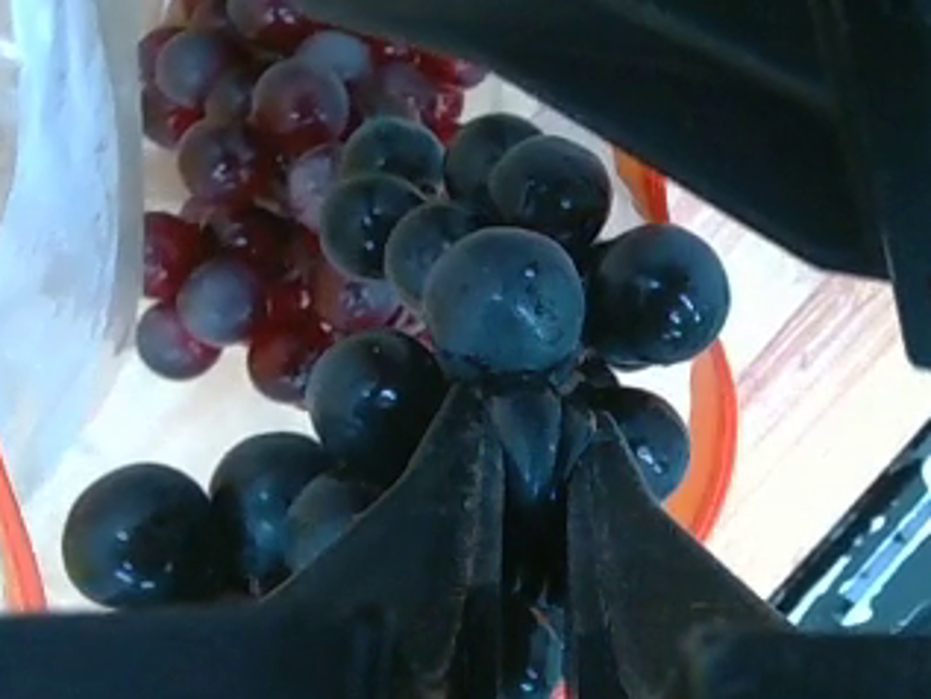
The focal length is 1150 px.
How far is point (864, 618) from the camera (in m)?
0.419
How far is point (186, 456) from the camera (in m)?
0.343
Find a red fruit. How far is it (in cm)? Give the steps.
Position in the image: (168, 239)
Endpoints: (173, 215), (173, 295)
Apparent span = 295 - 215 = 80 px
True span ~ 1.6 cm
Depth = focal length * true span / apparent span = 1150 * 1.6 / 80 = 23.0 cm
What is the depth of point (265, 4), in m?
0.250
